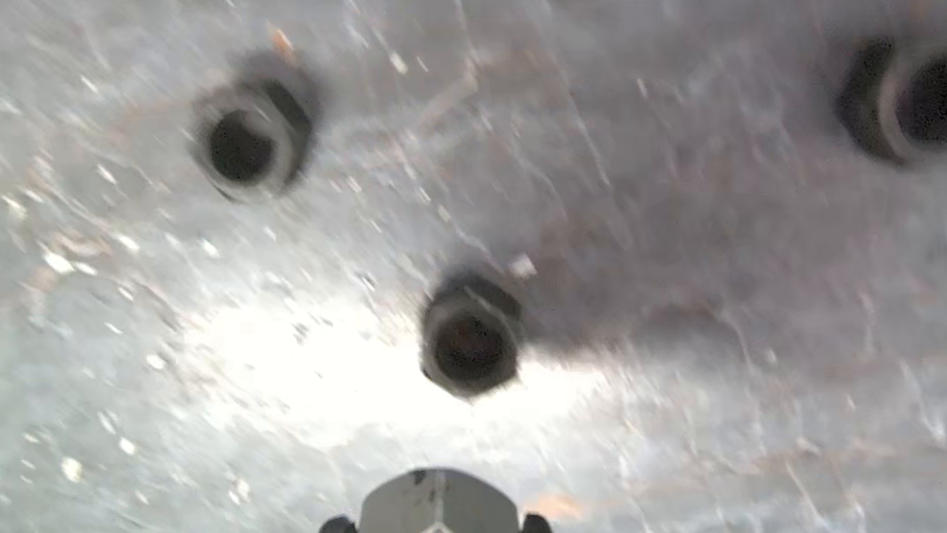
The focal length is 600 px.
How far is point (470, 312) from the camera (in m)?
0.118
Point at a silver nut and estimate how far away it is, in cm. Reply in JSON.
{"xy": [438, 526], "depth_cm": 8.2}
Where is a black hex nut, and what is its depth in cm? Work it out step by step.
Location: (248, 121)
Endpoints: (192, 139), (309, 139)
Size in the image = 309 - 192 = 117 px
Physical size: about 2.3 cm
Distance from the camera = focal length * physical size / size in the image = 600 * 2.3 / 117 = 11.8 cm
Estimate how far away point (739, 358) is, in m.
0.125
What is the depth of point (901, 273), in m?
0.117
